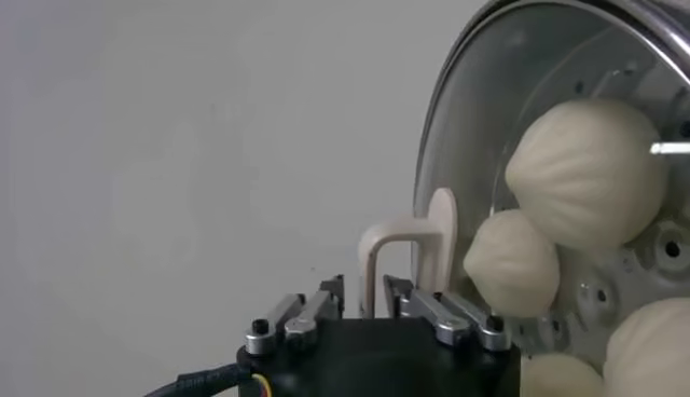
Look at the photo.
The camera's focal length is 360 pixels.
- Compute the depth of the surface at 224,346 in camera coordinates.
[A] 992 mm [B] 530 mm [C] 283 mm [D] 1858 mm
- [B]
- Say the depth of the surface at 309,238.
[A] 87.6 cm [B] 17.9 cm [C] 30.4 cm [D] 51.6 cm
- [D]
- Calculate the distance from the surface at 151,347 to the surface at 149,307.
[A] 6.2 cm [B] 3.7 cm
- [A]
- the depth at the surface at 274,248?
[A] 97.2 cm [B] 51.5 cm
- [B]
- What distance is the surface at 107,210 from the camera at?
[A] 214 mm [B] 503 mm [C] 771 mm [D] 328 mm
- [B]
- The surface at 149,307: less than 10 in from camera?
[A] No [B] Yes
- [A]
